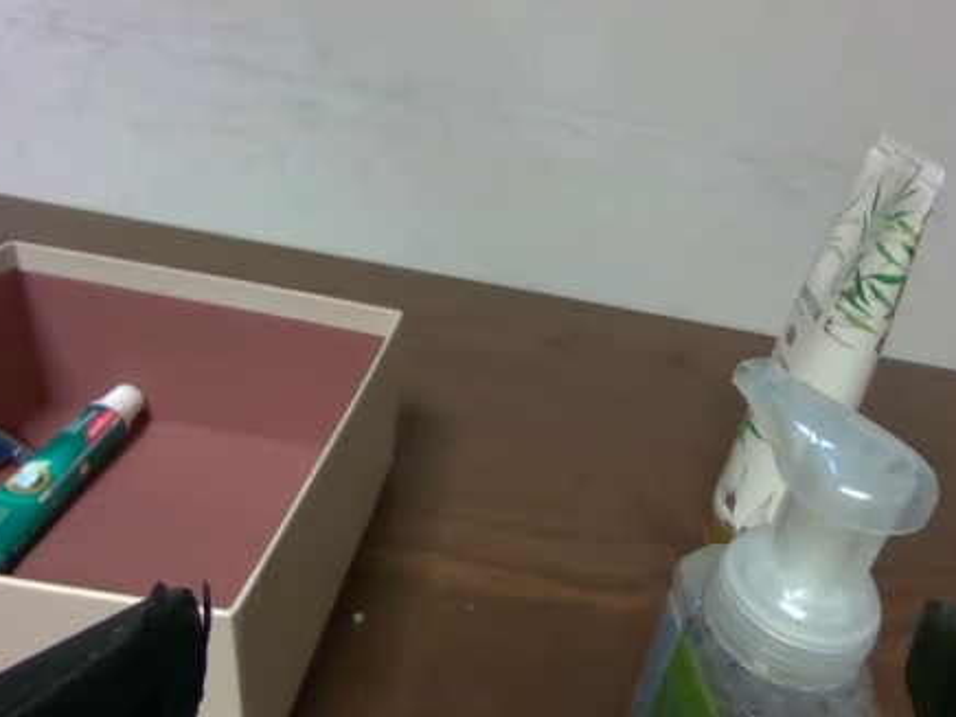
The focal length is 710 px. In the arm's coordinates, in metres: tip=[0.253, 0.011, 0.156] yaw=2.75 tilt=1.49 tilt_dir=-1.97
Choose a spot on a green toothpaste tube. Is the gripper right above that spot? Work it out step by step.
Green toothpaste tube: at (3, 525)
Spot straight below the gripper: below the image
Gap right in the image ≈ -0.209 m
Gap up in the image ≈ 0.154 m
Image right, in the arm's axes = (cos(yaw), sin(yaw)) = (cos(2.75), sin(2.75)) = (-0.924, 0.382)
Image up, in the arm's axes = (-sin(yaw), cos(yaw)) = (-0.382, -0.924)
Move = gap right * image right + gap up * image up = -0.209 * (-0.924, 0.382) + 0.154 * (-0.382, -0.924) = (0.134, -0.222) m
New position = tip + move = (0.253, 0.011) + (0.134, -0.222) = (0.387, -0.211) m
Distance to move = sqrt(0.134^2 + (-0.222)^2) = 0.259 m
Lined up (within 0.02 m)? 0.259 >= 0.02, so no
